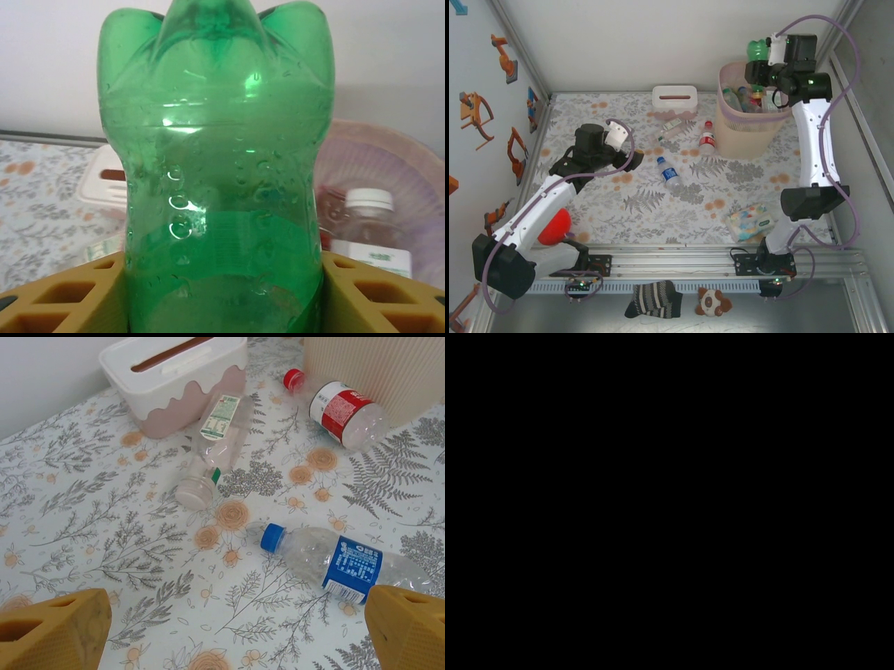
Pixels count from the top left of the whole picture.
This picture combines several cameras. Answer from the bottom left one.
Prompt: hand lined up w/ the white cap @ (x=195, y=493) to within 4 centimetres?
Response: No.

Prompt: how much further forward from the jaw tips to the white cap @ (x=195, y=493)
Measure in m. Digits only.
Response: 0.229

